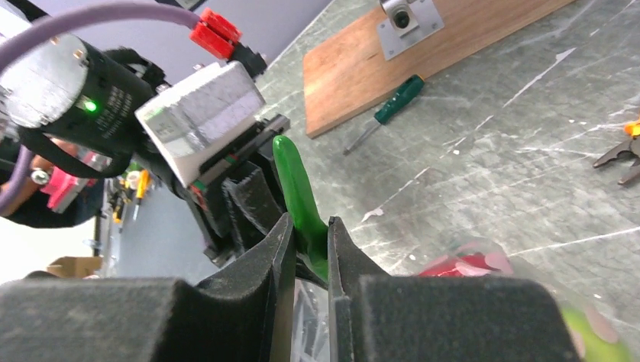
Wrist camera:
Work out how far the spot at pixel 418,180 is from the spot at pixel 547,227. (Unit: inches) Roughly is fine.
6 in
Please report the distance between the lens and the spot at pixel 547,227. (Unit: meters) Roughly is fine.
0.32 m
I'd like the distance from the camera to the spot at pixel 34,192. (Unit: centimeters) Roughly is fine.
140 cm
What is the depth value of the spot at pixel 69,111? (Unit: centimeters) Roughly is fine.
17 cm
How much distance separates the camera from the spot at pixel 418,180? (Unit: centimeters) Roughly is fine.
43 cm
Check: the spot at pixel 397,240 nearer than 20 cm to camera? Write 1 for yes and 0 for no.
0
